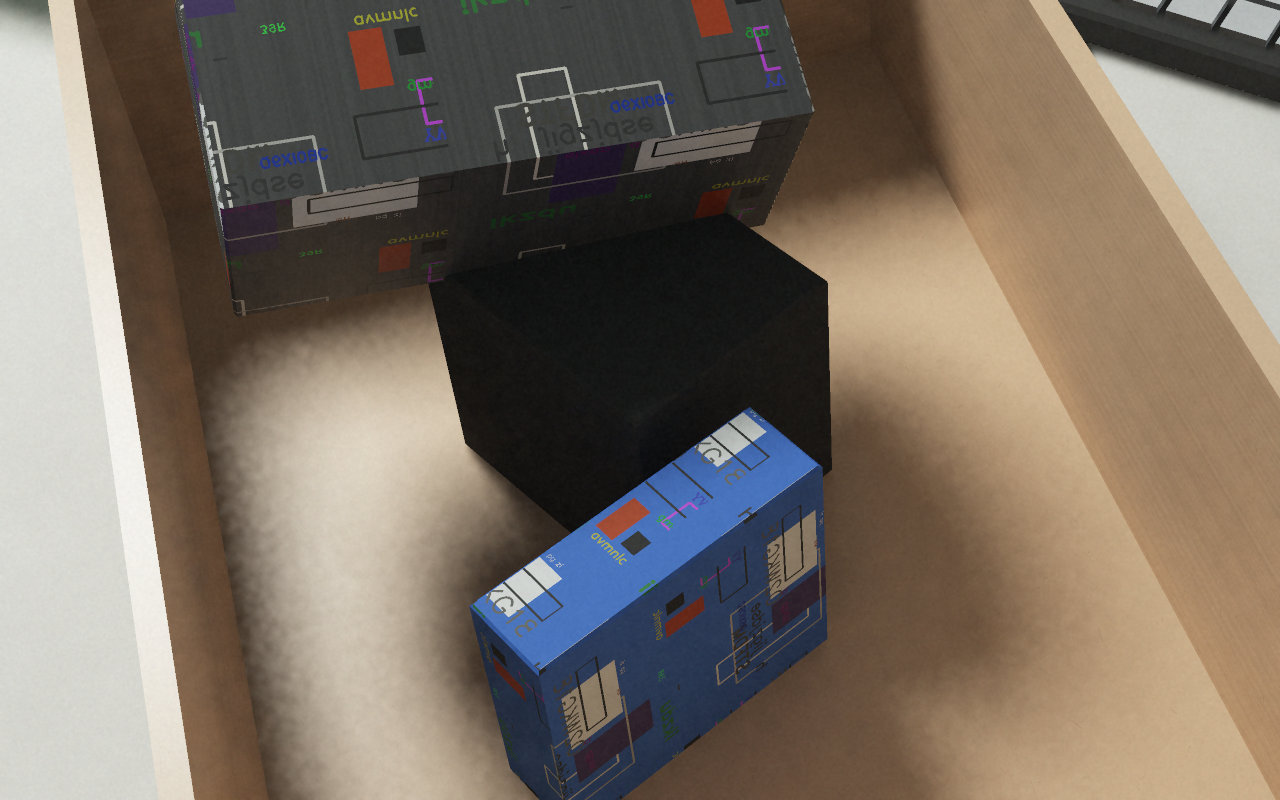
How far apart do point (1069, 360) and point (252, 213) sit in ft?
0.788

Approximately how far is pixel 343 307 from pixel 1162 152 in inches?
10.59

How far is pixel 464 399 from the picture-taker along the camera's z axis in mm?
609

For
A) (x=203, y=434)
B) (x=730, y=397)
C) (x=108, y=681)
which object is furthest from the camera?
(x=203, y=434)

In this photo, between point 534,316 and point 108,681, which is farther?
point 108,681

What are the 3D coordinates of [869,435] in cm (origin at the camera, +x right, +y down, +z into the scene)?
(6.7, 1.0, 62.1)

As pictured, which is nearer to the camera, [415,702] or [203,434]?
[415,702]

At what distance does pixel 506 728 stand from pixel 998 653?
13.4 centimetres

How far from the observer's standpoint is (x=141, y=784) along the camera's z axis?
56.8 cm

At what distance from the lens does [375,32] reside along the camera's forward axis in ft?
1.692

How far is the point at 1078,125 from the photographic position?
0.549 meters

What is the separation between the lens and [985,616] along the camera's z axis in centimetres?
57.7

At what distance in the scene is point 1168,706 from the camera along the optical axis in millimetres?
554

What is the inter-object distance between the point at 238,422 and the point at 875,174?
219 mm

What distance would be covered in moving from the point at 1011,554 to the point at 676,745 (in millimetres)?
111

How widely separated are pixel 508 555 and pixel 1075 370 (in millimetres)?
169

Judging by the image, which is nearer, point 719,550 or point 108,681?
point 719,550

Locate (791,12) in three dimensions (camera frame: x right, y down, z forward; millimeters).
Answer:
(51, -130, 710)

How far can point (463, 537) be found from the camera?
60.9 centimetres

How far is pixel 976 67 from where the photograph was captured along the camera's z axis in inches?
24.42

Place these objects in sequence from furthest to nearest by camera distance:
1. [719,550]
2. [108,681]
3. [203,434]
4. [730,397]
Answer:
[203,434], [108,681], [730,397], [719,550]

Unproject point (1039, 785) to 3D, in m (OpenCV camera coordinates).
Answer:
(0.102, 0.098, 0.542)

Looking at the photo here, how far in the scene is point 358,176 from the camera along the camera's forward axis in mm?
502
